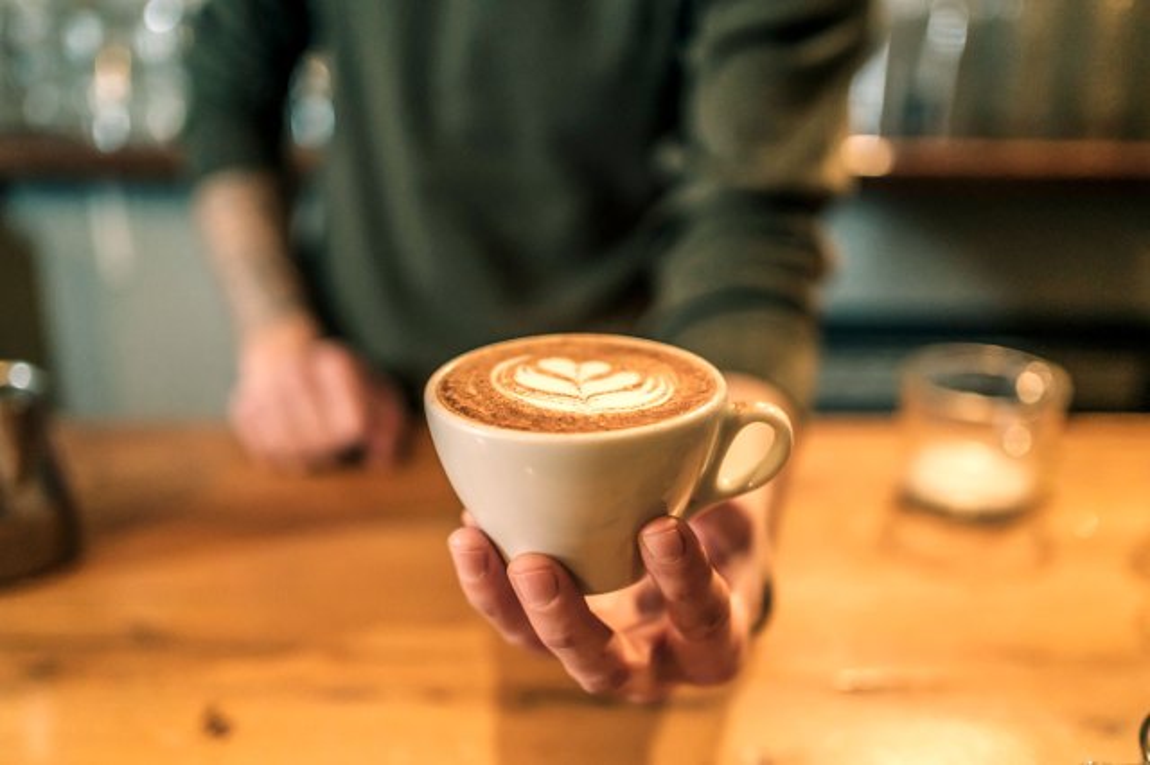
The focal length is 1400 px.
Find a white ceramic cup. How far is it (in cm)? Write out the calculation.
Location: (601, 476)
Opposite edges: (457, 491), (787, 455)
Size in the image = √((787 - 457)² + (491 - 455)²) = 332 px
Actual size ≈ 10.4 cm
Depth = focal length × actual size / size in the image = 1400 × 10.4 / 332 = 43.9 cm
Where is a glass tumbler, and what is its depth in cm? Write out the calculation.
Location: (980, 428)
Opposite edges: (958, 516), (999, 347)
Size in the image = √((999 - 958)² + (516 - 347)²) = 174 px
Actual size ≈ 8.8 cm
Depth = focal length × actual size / size in the image = 1400 × 8.8 / 174 = 70.8 cm
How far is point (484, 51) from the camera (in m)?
0.749
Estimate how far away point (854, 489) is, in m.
0.708
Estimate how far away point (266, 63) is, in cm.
82.3
